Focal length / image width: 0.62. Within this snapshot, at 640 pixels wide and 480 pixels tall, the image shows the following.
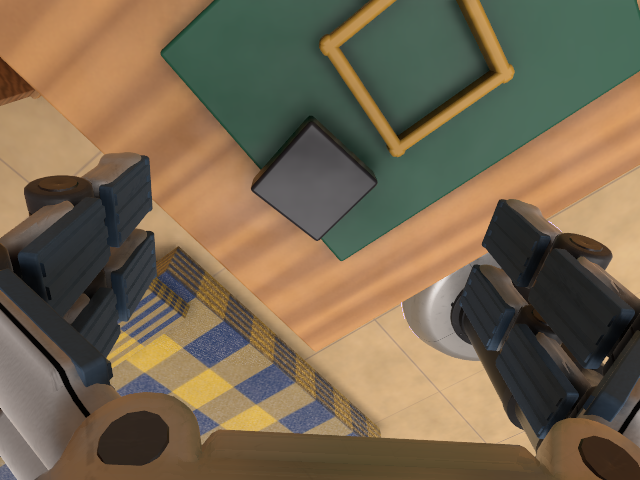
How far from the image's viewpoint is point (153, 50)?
0.183m

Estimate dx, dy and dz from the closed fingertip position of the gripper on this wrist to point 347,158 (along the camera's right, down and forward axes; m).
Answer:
(0.012, -0.037, 0.039)

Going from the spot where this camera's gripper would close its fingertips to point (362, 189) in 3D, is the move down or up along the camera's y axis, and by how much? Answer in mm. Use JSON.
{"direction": "up", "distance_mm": 24}

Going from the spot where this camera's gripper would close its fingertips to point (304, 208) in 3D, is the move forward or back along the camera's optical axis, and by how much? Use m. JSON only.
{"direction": "forward", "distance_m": 0.051}

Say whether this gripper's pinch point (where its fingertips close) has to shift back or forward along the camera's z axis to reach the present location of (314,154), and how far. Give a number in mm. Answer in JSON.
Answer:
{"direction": "forward", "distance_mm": 37}

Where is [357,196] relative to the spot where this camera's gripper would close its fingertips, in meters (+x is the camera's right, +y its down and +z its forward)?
(0.018, -0.020, 0.049)

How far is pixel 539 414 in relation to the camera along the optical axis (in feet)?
0.373

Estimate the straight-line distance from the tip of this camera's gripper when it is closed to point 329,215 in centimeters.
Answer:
5.5

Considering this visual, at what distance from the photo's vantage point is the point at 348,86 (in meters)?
0.178

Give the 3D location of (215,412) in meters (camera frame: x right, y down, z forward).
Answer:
(-0.343, 0.567, 1.322)

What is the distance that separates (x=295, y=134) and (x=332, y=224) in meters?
0.048

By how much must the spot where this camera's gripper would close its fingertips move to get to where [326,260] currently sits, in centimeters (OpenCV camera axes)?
(0.3, 1.3, 9.4)

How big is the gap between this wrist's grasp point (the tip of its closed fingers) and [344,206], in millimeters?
55

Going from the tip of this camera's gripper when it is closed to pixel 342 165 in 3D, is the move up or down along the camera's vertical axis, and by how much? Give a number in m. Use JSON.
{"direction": "up", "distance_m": 0.034}

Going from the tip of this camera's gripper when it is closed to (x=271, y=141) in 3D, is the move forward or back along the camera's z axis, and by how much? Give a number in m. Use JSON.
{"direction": "forward", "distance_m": 0.049}

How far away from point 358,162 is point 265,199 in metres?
0.048

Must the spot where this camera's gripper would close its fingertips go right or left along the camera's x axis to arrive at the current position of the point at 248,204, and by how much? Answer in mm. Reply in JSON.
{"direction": "left", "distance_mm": 40}

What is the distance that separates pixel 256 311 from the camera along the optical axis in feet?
4.218

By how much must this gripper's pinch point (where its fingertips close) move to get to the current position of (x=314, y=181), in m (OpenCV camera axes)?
(-0.003, -0.027, 0.044)

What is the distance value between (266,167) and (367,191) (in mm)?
50
